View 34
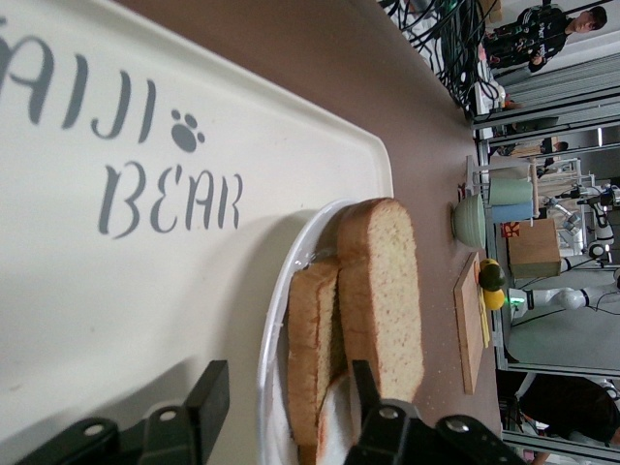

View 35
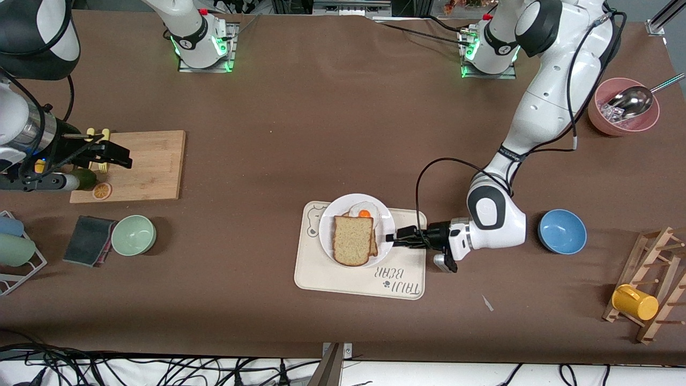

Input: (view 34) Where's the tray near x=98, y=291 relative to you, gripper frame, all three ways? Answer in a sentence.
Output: Getting the fingertips onto the tray near x=98, y=291 requires moving 67 mm left, 45 mm up and 27 mm back.
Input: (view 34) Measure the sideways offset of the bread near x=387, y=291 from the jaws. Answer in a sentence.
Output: The arm's lateral step to align the jaws with the bread near x=387, y=291 is 55 mm right.
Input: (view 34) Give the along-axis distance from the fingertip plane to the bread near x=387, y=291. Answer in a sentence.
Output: The approach-axis offset between the TCP and the bread near x=387, y=291 is 62 mm.
